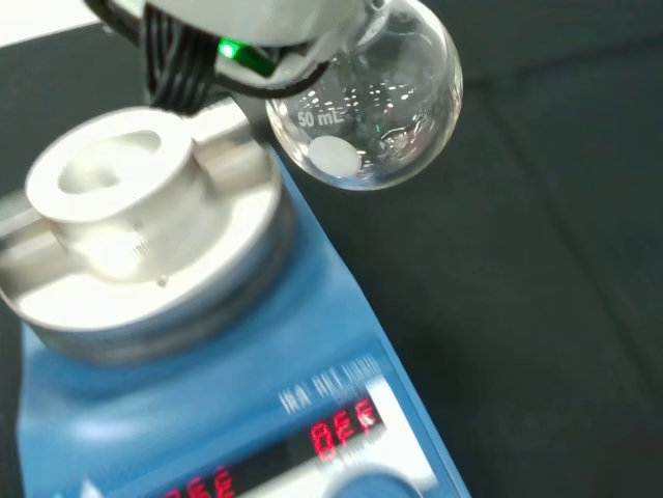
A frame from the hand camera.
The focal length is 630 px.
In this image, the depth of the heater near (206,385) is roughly 0.270m.
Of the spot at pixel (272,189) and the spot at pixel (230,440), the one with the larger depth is the spot at pixel (272,189).
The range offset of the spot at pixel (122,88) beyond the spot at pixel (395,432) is 0.357m.
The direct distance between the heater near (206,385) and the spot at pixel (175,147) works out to 0.107m.
